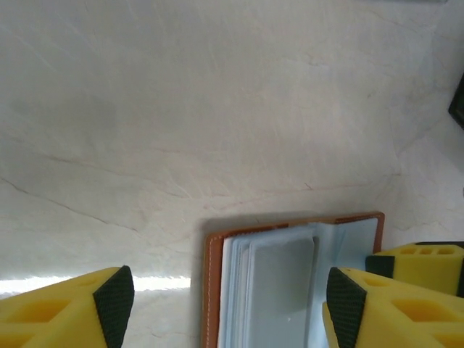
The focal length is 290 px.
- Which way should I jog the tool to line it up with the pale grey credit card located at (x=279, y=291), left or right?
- right
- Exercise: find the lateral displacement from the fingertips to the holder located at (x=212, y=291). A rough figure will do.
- left 1 cm
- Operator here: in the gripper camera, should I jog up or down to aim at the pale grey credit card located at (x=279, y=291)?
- down
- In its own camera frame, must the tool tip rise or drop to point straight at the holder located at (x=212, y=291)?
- down
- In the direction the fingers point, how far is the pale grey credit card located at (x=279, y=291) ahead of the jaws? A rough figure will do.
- roughly 6 cm
